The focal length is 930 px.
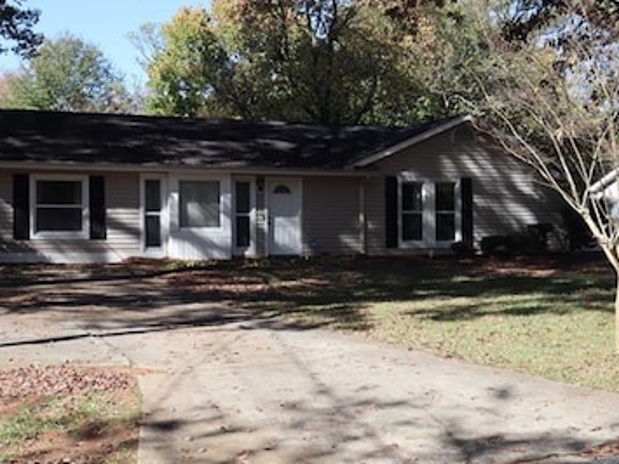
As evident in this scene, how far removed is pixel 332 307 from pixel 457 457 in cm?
795

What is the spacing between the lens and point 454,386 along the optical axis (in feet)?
28.5

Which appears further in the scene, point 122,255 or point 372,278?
point 122,255

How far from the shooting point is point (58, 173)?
2293cm

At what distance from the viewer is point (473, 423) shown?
746 cm

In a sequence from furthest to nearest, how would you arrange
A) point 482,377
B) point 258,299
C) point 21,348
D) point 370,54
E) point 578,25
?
point 370,54 → point 258,299 → point 578,25 → point 21,348 → point 482,377

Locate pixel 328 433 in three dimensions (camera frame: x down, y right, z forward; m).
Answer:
(1.53, 0.15, 7.15)

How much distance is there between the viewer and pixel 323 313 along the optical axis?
14.0 meters

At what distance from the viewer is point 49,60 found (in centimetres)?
5836

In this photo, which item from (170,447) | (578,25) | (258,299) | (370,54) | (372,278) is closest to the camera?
(170,447)

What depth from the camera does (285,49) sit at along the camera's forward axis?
120 ft

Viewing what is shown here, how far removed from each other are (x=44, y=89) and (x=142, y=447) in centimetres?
5361

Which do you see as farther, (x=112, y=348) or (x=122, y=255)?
(x=122, y=255)

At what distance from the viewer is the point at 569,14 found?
13.7m

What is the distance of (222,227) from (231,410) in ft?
53.7

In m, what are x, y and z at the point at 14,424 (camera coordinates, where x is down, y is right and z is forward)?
(1.44, -2.20, 7.23)

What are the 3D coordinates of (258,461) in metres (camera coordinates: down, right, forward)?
(1.57, -0.34, 6.47)

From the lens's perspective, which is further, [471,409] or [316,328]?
[316,328]

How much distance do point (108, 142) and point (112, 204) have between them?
72.8 inches

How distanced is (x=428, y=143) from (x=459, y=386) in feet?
58.2

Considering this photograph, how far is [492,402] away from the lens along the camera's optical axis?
8103 mm

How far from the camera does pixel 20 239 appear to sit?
22485 millimetres

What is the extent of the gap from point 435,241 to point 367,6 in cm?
1263
